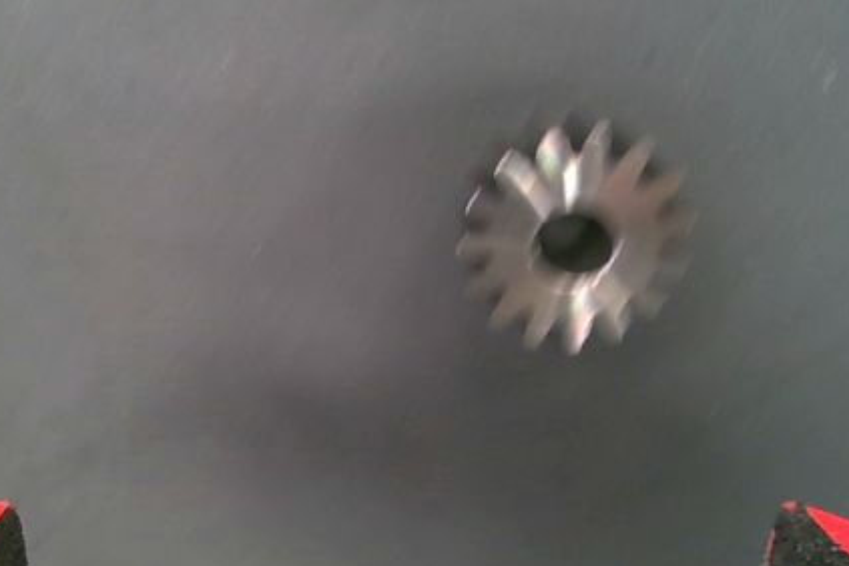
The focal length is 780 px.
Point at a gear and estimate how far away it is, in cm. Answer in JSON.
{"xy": [577, 233], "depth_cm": 14.5}
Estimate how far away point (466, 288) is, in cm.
17.2
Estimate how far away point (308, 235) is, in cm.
17.2
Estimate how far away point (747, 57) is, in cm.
14.6
